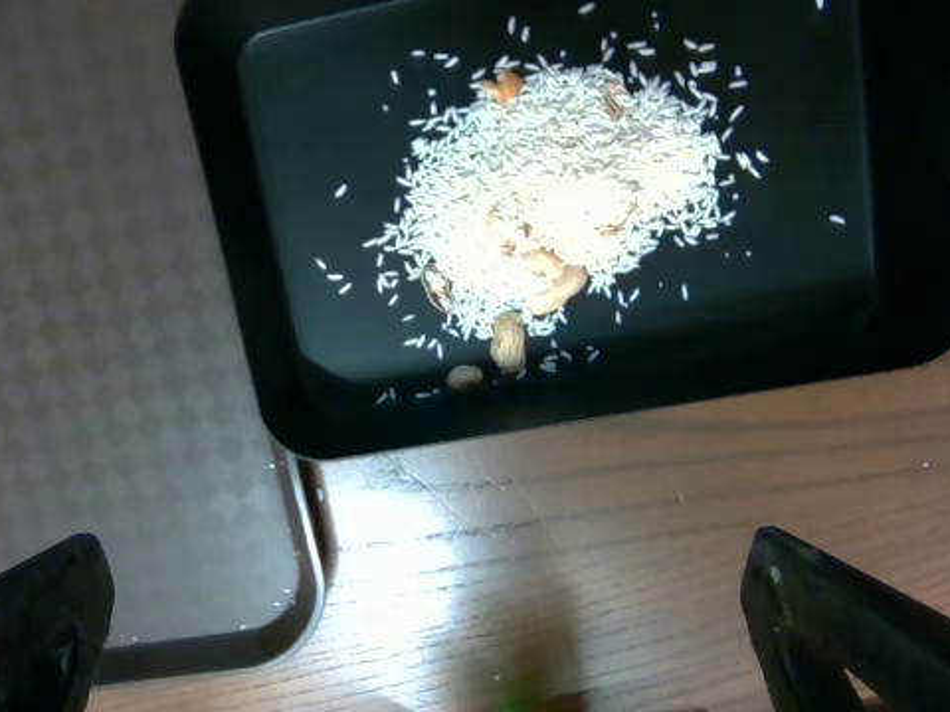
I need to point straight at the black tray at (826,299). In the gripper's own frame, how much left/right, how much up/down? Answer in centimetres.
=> 17.4 to the right; 2.0 down
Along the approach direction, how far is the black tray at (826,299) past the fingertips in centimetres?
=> 18.5
